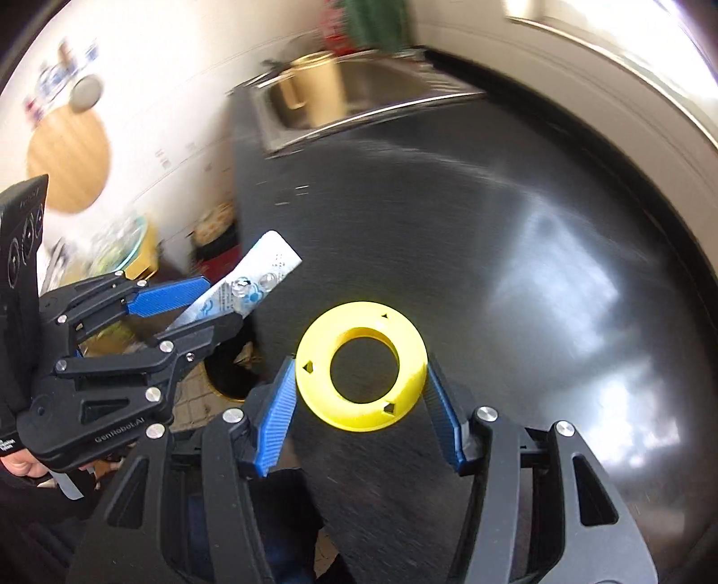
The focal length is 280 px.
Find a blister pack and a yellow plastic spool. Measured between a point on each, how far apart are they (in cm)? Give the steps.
Blister pack: at (265, 265), depth ≈ 17.5 cm
Yellow plastic spool: at (359, 418), depth ≈ 10.8 cm
Gap across the image ≈ 9.5 cm
Depth gap = 17.5 - 10.8 = 6.7 cm
Straight-line distance = √(gap across the image² + depth gap²) = √(9.5² + 6.7²) = 11.6 cm
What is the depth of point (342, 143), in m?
0.346
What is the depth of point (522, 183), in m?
0.263
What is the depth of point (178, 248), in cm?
115.5
